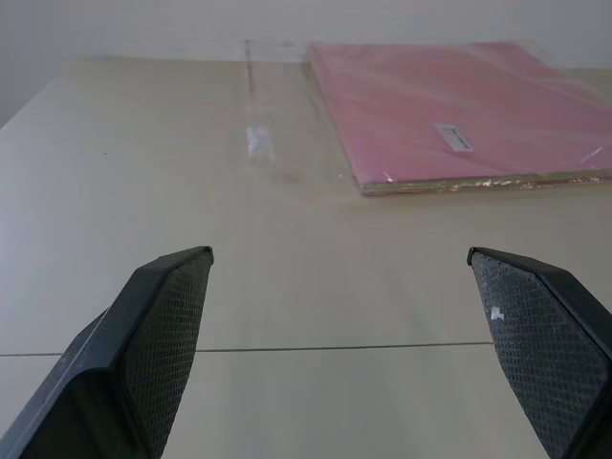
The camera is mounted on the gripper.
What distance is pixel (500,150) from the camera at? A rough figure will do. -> Estimated at 0.33 m.
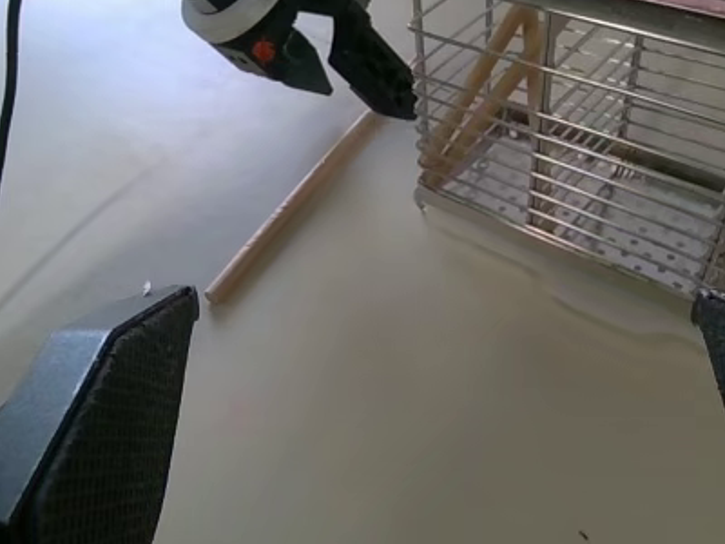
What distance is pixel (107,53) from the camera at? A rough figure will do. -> Estimated at 0.52 m.
